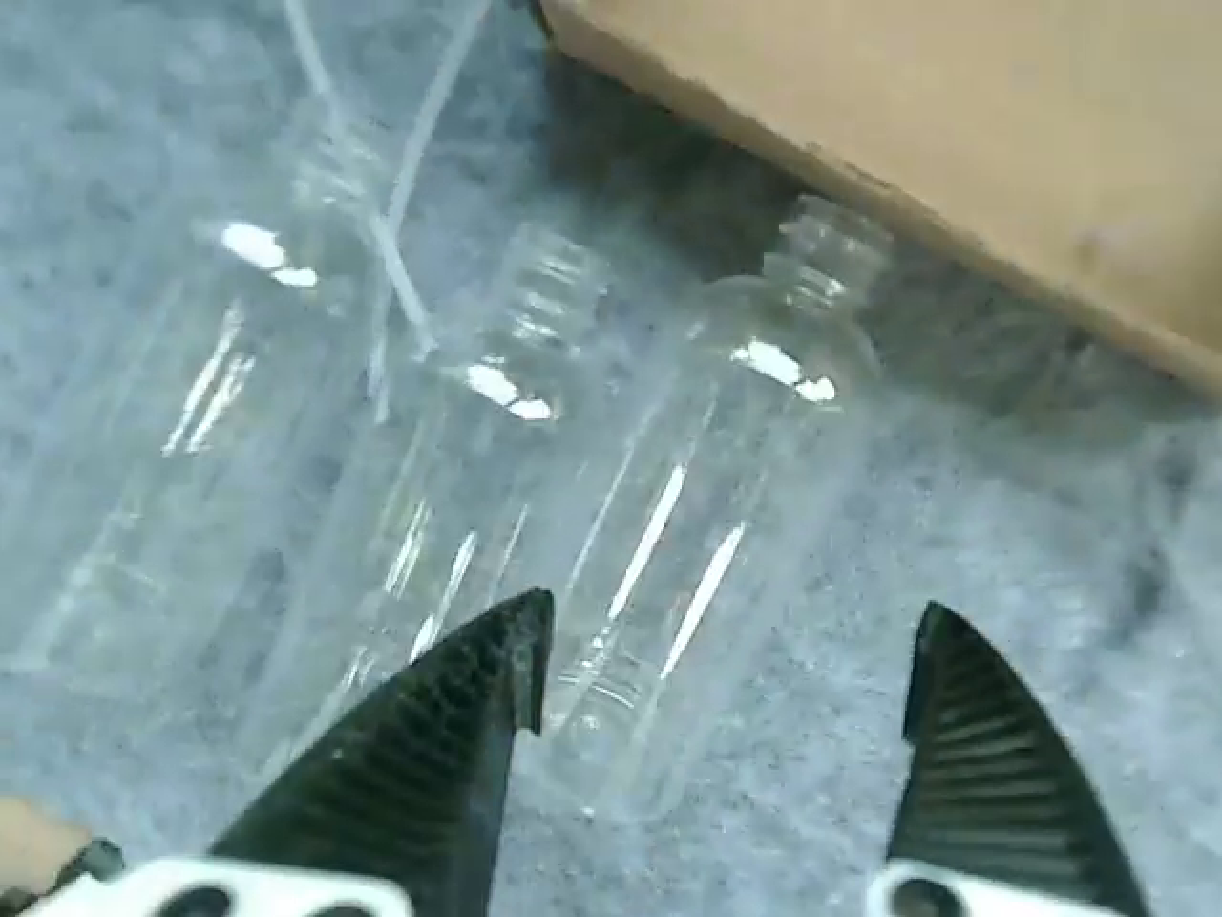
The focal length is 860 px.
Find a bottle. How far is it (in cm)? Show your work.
Location: (739, 453)
Edges: (617, 468), (804, 558)
Apparent size = sqrt((804 - 617)^2 + (558 - 468)^2) = 208 px
Physical size ≈ 4.3 cm
Distance from the camera = focal length * physical size / apparent size = 860 * 4.3 / 208 = 17.8 cm
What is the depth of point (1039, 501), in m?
0.170
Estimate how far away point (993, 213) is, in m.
0.159
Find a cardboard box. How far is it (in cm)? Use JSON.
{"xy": [1033, 134], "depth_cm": 15.6}
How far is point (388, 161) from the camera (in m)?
0.165
